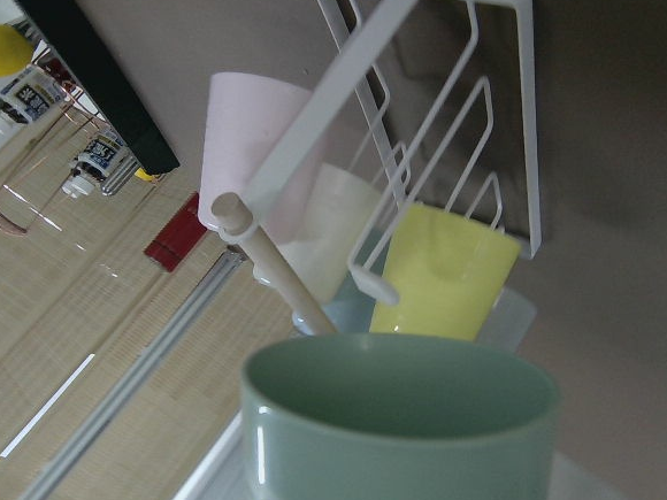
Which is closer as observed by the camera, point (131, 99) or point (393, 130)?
point (393, 130)

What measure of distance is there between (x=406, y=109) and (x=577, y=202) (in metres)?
0.13

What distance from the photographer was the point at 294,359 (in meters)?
0.17

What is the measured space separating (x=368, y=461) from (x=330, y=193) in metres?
0.20

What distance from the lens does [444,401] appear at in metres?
0.18

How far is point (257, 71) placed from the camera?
470 millimetres

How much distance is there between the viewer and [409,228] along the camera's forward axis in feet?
0.94

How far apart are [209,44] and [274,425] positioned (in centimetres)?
44.4

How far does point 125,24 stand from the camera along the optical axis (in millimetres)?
586

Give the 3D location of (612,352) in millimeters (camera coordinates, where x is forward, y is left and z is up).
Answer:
(378, -199, -73)

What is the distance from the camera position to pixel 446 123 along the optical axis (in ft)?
1.14

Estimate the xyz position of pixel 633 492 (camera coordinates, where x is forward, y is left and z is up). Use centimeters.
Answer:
(47.4, -26.8, -21.7)

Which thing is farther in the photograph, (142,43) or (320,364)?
(142,43)

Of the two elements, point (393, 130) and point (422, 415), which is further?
point (393, 130)

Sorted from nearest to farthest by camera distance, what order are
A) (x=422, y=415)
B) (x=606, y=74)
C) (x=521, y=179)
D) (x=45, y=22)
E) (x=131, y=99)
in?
(x=422, y=415) < (x=606, y=74) < (x=521, y=179) < (x=45, y=22) < (x=131, y=99)

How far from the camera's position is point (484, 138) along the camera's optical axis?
32.8 centimetres

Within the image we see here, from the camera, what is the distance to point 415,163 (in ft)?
1.30

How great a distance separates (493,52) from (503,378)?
0.19m

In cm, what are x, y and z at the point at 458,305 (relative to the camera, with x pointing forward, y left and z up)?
(27.7, -6.5, -2.9)

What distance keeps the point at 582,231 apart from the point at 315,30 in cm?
22.7

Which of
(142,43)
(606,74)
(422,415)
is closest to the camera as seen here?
(422,415)

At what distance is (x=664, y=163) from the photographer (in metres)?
0.26

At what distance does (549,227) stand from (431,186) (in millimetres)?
94
